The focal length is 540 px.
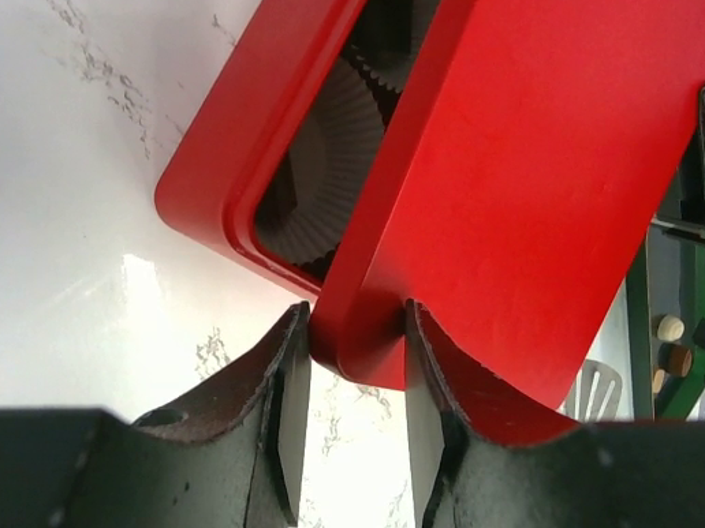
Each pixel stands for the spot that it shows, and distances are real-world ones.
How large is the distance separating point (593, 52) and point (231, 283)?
0.540 ft

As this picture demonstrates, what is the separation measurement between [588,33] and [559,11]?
23 millimetres

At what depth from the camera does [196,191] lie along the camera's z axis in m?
0.169

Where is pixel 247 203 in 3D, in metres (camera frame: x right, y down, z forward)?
(-0.030, -0.017, 0.152)

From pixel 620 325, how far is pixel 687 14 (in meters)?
0.326

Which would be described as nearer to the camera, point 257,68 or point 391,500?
point 257,68

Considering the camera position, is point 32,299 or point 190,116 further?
point 190,116

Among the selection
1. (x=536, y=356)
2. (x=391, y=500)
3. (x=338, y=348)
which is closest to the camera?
(x=338, y=348)

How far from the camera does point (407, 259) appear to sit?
5.74 inches

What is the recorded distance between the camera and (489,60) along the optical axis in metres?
0.150

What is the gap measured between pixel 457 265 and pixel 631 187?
0.134 meters

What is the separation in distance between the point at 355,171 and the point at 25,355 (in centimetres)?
13.3

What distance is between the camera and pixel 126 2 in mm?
175

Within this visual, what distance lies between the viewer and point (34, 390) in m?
0.182

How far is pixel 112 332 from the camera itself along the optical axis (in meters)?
0.195

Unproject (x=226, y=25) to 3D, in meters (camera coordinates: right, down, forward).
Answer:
(-0.048, -0.090, 0.199)

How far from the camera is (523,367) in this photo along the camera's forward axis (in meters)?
0.219

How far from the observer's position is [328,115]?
21.3 centimetres

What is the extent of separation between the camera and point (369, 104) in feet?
0.706

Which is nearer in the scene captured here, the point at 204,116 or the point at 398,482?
the point at 204,116

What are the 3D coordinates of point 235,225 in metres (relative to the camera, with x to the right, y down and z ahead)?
(-0.033, -0.011, 0.152)

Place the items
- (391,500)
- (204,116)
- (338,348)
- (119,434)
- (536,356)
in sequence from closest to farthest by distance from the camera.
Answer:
(119,434) → (338,348) → (204,116) → (536,356) → (391,500)

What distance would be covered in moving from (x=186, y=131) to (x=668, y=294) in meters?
0.549
